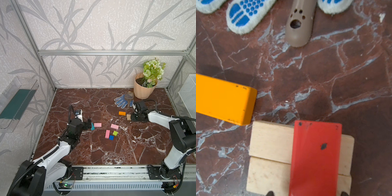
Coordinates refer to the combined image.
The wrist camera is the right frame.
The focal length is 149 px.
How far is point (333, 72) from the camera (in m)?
0.12
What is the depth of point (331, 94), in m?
0.12
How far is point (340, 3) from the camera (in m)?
0.11
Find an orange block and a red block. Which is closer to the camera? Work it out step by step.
Orange block: at (217, 97), depth ~ 11.8 cm
Red block: at (314, 174), depth ~ 9.1 cm
Depths: 9.1 < 11.8
Closer to the camera: red block
